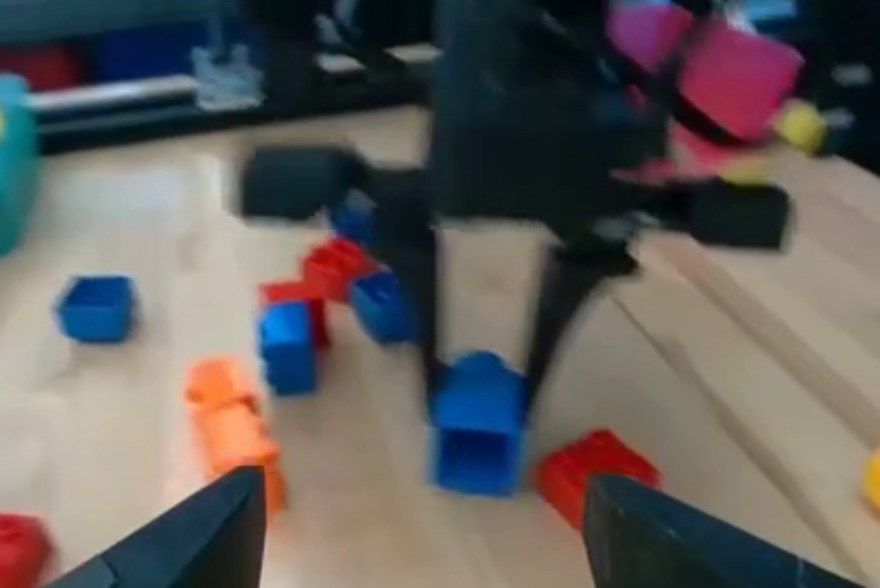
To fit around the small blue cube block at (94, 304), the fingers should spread 3.7 cm.
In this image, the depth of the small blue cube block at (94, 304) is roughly 37.7 cm.
